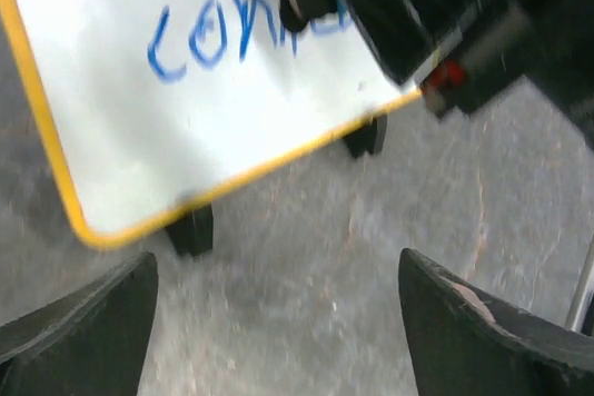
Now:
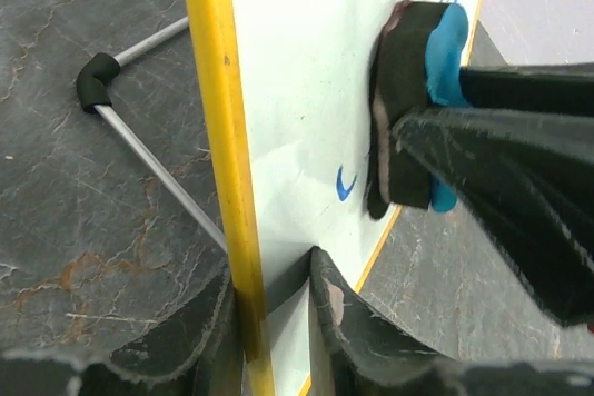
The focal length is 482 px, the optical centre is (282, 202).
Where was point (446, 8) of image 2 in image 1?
out of view
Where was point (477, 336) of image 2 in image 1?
[375, 218]
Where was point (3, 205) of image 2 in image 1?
out of view
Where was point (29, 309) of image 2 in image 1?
out of view
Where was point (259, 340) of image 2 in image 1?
on the gripper
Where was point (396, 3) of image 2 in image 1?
out of view
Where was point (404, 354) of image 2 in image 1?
on the gripper
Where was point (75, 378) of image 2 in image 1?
on the gripper
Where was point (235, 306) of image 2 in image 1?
on the gripper
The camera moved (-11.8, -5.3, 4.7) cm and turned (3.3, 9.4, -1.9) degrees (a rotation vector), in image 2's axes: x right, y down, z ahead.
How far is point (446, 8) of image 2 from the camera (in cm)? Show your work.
In image 1: out of view, so can't triangulate
Depth ≈ 14.0 cm
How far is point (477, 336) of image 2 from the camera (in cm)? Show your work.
In image 1: (375, 218)
Lens distortion: small
Without the rotation = (375, 218) rotated by (-3.3, -9.4, 1.9) degrees = (294, 247)
Parallax in x = 294 - 477 = -183 px
Pixels from centre = 294 - 282 = 12 px
Depth = (focal length · move right - pixels from centre · move ahead) / parallax = (482 · (-11.8) - 12 · 4.7) / (-183) = (-5687.6 - 56.4) / (-183) = -5744 / (-183) = 31.4 cm
